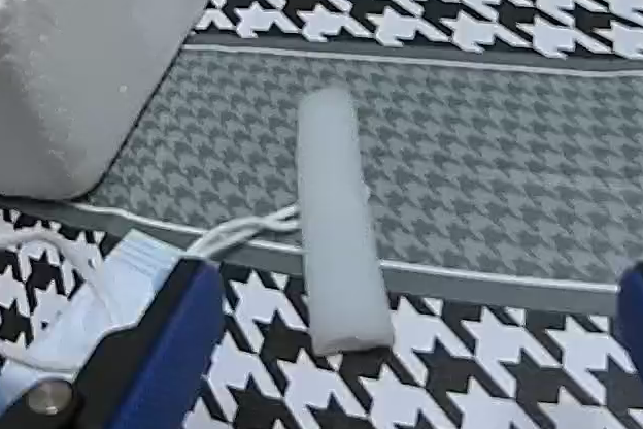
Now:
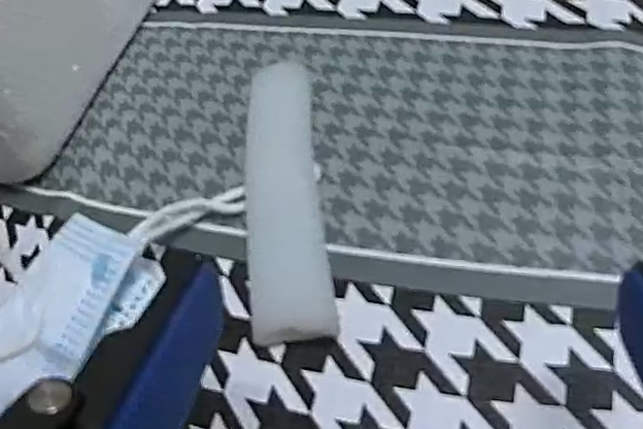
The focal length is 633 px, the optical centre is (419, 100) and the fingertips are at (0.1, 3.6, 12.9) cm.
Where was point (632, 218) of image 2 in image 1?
out of view
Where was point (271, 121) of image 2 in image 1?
[321, 143]
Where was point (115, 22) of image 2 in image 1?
[159, 45]
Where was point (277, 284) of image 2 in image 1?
[334, 297]
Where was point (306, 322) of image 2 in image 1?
[363, 332]
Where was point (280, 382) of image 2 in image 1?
[338, 388]
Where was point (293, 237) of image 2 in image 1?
[348, 253]
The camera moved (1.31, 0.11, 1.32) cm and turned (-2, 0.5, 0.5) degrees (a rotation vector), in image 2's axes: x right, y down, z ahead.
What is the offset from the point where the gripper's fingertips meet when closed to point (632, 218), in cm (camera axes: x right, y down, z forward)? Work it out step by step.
Same point in image 1: out of view, so can't triangulate
Estimated depth: about 18.0 cm
Right of the camera: about 6.4 cm
Down from the camera: about 3.5 cm
From the fingertips = (right, down, depth) - fingertips = (6.4, 3.5, 18.0) - (0.1, 3.6, 12.9) = (6.3, -0.1, 5.1) cm
Would the fingertips close on that exact spot? no
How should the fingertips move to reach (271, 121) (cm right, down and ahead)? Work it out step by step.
Same point in image 1: (321, 143)
Lens distortion: small
With the camera's turn undone = (321, 143) rotated by (2, -0.5, -0.5) degrees = (316, 122)
Disparity in x = 316 - 271 = 45 px
Pixels from centre = 316 - 419 = -103 px
Depth = (focal length * move right - pixels from centre * move ahead) / disparity = (633 * 1.31 - (-103) * 1.32) / 45 = (829.23 - (-135.96)) / 45 = 965.19 / 45 = 21.4 cm
Right of the camera = (x - centre x) * depth / focal length = (271 - 419) * 21.4 / 633 = -5.0 cm
Down from the camera = (y - centre y) * depth / focal length = (121 - 100) * 21.4 / 633 = 0.7 cm
From the fingertips = (right, down, depth) - fingertips = (-5.0, 0.7, 21.4) - (0.1, 3.6, 12.9) = (-5.1, -2.9, 8.5) cm
Would the fingertips close on that exact spot? no
